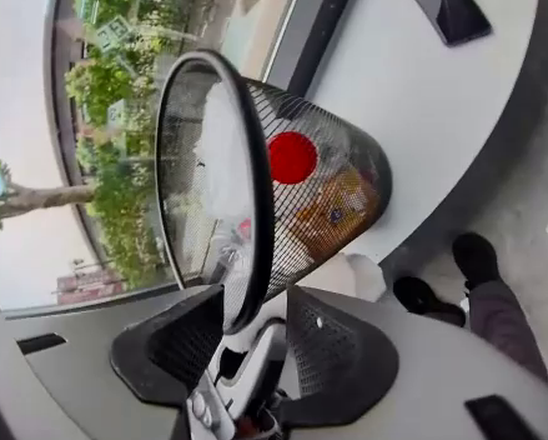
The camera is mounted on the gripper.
Which is the closer of the two, the point at (347,300) or the point at (367,39)?

point at (347,300)

Depth of the point at (318,90) from the viewer in mm? Number only.

267

Of the point at (313,33) and the point at (180,349), which is a longer way from the camera?

point at (313,33)

What depth does the camera see the point at (176,341) at in mm? Number only.

68

